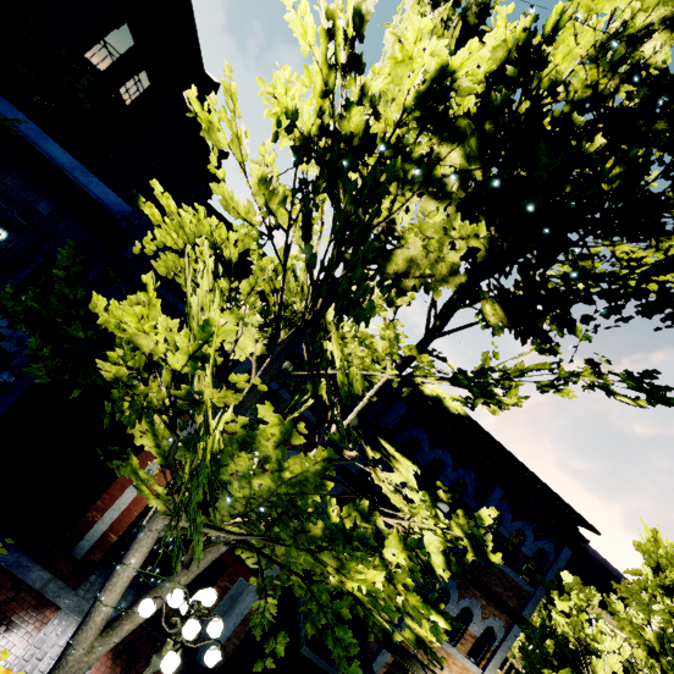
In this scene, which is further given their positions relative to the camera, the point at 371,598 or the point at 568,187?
the point at 568,187

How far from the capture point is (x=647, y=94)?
6371 millimetres

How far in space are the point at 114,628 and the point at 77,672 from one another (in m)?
0.73

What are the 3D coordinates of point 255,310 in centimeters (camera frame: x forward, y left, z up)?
(734, 153, 48)

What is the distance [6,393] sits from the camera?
10.1 metres

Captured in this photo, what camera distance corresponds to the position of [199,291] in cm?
497

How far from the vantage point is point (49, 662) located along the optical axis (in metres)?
7.18

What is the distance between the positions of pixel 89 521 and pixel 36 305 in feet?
27.3

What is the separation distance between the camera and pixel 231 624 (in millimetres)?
10133

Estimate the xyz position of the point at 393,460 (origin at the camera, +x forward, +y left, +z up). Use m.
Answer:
(9.52, -1.38, -3.06)

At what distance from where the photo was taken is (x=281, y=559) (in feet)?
17.4

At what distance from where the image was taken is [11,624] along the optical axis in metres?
7.32

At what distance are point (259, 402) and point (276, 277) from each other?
4.50 m

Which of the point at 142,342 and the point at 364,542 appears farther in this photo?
the point at 364,542

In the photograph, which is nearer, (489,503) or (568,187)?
(568,187)

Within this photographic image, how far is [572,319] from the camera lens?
5805 mm

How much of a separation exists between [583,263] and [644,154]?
13.7ft

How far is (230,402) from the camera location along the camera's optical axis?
15.8 feet

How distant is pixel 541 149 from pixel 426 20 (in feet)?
9.05

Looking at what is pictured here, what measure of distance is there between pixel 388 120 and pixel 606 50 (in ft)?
15.9

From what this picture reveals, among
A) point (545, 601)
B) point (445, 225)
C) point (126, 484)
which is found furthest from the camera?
point (545, 601)

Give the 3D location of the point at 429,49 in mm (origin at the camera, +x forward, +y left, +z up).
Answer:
(3993, -914, 2856)

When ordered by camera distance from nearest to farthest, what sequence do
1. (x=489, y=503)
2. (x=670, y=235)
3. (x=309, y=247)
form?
1. (x=309, y=247)
2. (x=670, y=235)
3. (x=489, y=503)
